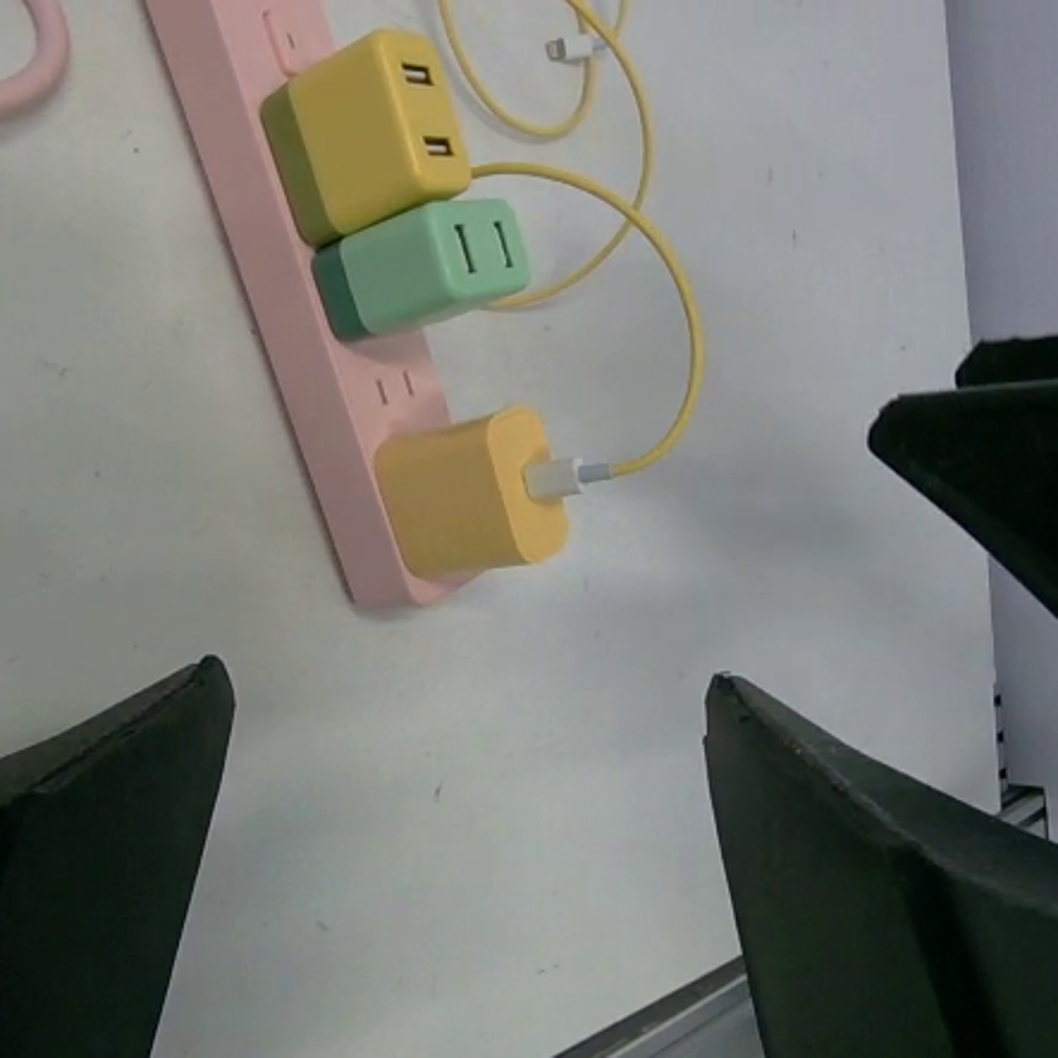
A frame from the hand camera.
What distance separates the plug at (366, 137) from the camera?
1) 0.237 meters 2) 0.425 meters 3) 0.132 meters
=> 1)
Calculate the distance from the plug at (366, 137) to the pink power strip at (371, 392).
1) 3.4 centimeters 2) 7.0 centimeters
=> 2)
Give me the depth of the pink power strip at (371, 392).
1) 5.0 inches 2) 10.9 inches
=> 2)
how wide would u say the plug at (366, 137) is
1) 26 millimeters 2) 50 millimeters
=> 2)
